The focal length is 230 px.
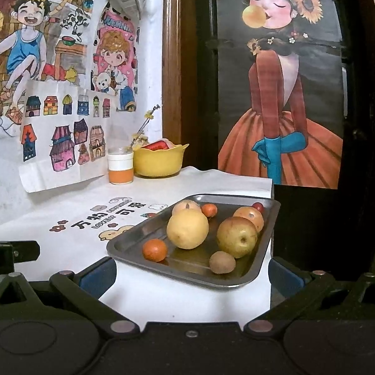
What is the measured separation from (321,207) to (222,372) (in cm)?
118.6

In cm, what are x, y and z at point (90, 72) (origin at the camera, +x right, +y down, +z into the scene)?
(-28.6, -34.6, 59.7)

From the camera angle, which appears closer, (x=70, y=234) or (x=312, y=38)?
(x=70, y=234)

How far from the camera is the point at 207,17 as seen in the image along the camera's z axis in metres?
0.952

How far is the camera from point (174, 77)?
86.7cm

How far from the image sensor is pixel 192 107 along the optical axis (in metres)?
1.006

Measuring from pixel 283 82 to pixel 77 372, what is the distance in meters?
1.144

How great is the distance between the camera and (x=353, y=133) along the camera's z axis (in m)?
0.893

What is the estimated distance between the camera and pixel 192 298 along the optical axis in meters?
0.222

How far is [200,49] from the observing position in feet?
3.302

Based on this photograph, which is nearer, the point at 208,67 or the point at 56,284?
the point at 56,284

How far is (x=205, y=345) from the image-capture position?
4.6cm

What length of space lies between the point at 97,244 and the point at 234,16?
1.157m

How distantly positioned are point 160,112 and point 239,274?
802 mm

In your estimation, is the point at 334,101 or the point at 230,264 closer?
the point at 230,264

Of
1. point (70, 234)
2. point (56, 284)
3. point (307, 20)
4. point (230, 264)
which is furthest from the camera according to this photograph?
point (307, 20)

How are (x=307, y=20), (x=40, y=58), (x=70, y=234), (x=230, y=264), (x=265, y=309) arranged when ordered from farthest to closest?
(x=307, y=20), (x=40, y=58), (x=70, y=234), (x=230, y=264), (x=265, y=309)

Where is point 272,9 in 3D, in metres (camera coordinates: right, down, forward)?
(0.410, -0.886, 0.852)

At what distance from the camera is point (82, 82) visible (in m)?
0.568

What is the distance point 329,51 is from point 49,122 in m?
1.166

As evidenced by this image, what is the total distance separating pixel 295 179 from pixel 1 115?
113.0 cm

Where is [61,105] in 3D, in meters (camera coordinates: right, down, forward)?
(-0.316, -0.209, 0.505)

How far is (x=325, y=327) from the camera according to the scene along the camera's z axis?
4.6cm
